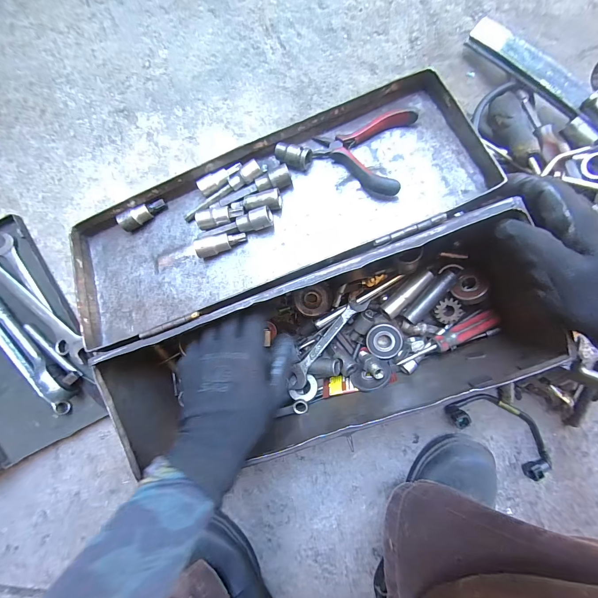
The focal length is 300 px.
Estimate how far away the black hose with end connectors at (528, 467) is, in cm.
41.2
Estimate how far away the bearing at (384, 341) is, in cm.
40.4
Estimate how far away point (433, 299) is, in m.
0.37
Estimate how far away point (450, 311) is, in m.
0.38
